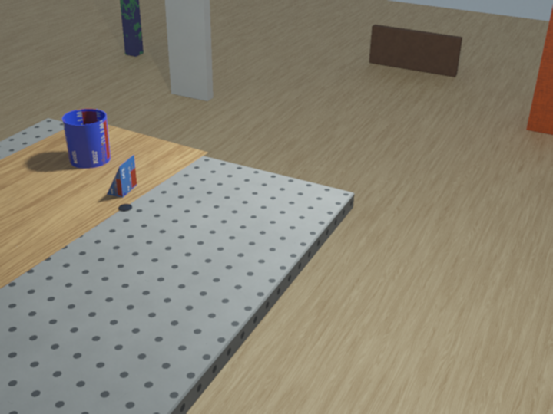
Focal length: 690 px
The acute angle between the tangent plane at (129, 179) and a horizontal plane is 90 deg.
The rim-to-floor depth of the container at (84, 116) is 0.075 metres.
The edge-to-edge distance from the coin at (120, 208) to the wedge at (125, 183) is 0.022 metres.
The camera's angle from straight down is 60 deg.
